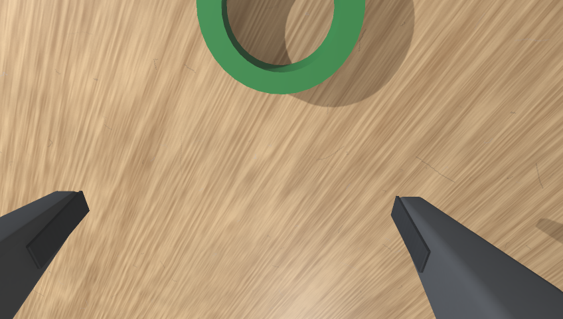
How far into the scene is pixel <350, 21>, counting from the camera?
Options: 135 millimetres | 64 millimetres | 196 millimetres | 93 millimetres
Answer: 196 millimetres
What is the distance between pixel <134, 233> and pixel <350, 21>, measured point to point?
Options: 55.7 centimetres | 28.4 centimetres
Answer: 28.4 centimetres
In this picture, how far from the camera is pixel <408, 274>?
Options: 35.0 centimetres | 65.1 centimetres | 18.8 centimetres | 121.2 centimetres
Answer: 35.0 centimetres
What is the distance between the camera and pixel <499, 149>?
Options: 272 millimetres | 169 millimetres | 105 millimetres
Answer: 272 millimetres
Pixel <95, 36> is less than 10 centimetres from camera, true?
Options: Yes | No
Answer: No
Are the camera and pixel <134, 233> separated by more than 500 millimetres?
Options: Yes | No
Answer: No
